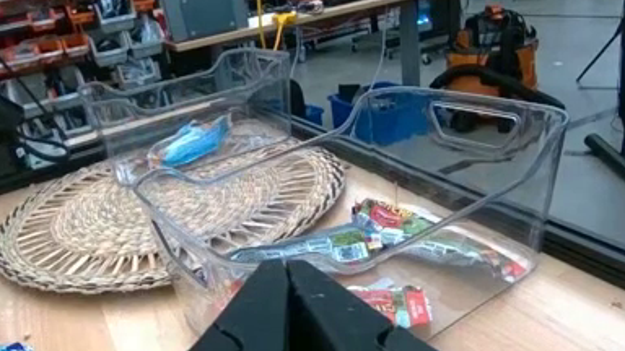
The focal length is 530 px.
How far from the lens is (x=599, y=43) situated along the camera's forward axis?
13.949 feet

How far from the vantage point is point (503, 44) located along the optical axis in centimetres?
292.2

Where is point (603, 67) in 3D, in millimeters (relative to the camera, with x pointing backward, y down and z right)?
(-3693, -691, 1836)

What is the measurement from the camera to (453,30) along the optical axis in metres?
3.697

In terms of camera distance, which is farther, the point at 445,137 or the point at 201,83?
the point at 201,83

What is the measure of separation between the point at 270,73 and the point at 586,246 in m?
0.445

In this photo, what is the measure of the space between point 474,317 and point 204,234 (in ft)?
0.780

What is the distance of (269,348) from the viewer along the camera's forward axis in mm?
67

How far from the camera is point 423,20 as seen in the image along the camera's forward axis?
381.8 cm

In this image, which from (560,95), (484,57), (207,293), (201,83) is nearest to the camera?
(207,293)

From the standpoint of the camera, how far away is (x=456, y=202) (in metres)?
0.470

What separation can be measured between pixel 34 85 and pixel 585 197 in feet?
7.864

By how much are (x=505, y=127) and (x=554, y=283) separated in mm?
121

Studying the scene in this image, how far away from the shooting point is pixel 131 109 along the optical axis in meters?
0.678

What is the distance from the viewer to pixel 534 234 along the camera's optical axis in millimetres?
385

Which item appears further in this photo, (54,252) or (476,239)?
(54,252)

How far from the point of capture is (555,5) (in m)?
5.640

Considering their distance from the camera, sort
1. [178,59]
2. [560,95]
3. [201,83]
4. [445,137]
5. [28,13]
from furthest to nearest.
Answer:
[560,95] → [178,59] → [28,13] → [201,83] → [445,137]

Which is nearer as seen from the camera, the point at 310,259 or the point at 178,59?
the point at 310,259

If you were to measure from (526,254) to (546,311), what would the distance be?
51 mm

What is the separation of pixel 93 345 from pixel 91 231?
0.592 feet

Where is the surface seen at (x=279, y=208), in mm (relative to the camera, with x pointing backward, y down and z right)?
(-500, 32, -34)

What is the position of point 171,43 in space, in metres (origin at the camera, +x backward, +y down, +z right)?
(-2.327, -0.598, -0.640)
